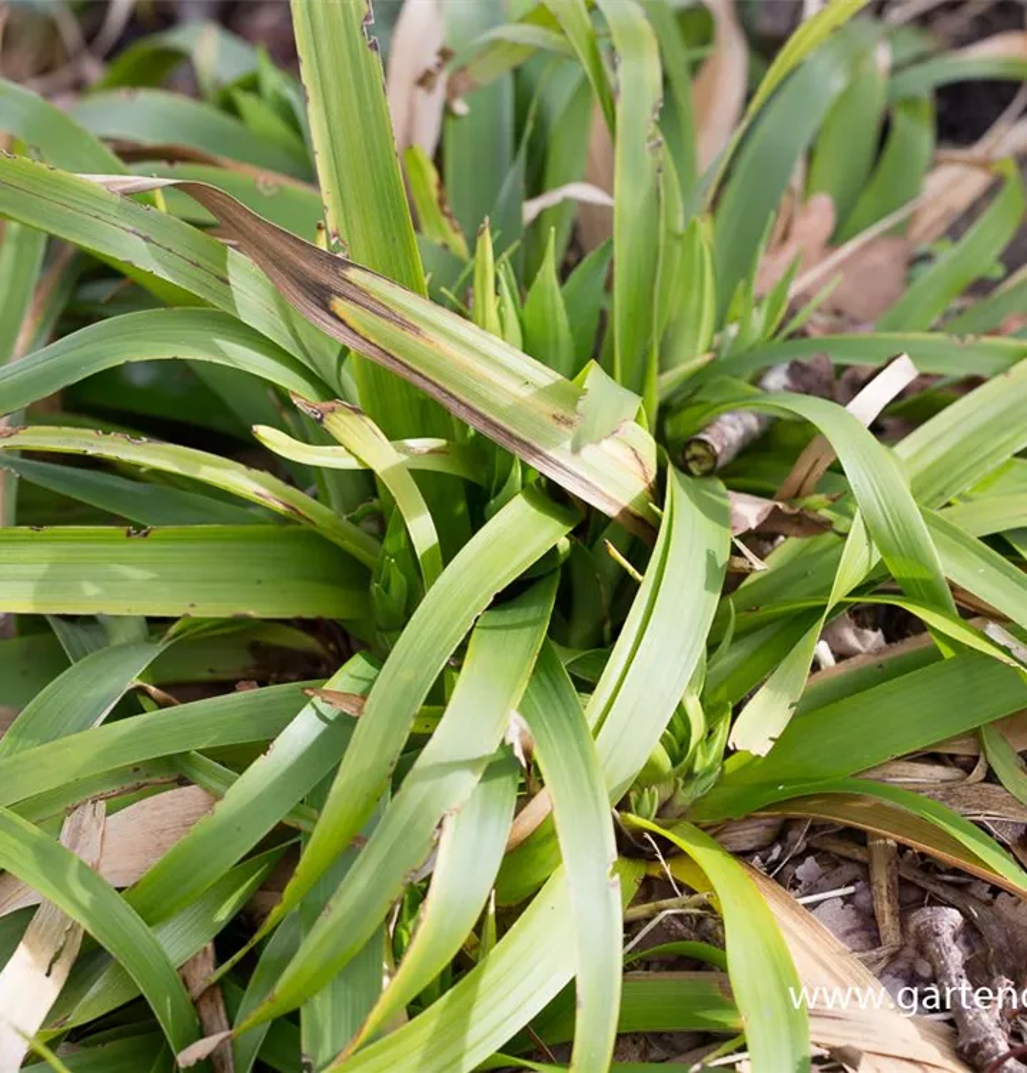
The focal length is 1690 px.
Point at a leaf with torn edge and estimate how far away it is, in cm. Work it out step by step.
Pixel: (442, 361)
Edges: (95, 176), (652, 511)
Size in the image = sqrt((652 - 95)^2 + (511 - 176)^2) = 650 px
Real size ≈ 13.7 cm
Depth = focal length * real size / size in the image = 1690 * 13.7 / 650 = 35.6 cm
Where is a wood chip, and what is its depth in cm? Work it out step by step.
Pixel: (886, 889)
Edges: (878, 834), (891, 946)
Size in the image = sqrt((891 - 878)^2 + (946 - 834)^2) = 113 px
Real size ≈ 2.5 cm
Depth = focal length * real size / size in the image = 1690 * 2.5 / 113 = 37.4 cm
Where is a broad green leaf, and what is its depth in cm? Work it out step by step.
Pixel: (418, 677)
Edges: (246, 1025), (529, 488)
Size in the image = sqrt((529 - 246)^2 + (1025 - 488)^2) = 607 px
Real size ≈ 12.1 cm
Depth = focal length * real size / size in the image = 1690 * 12.1 / 607 = 33.7 cm
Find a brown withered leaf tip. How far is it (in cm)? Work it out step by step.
Pixel: (341, 700)
Edges: (303, 690), (364, 707)
Size in the image = sqrt((364 - 303)^2 + (707 - 690)^2) = 63 px
Real size ≈ 1.3 cm
Depth = focal length * real size / size in the image = 1690 * 1.3 / 63 = 34.9 cm
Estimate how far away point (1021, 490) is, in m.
0.405
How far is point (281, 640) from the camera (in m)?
0.414
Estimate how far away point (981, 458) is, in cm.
39.5
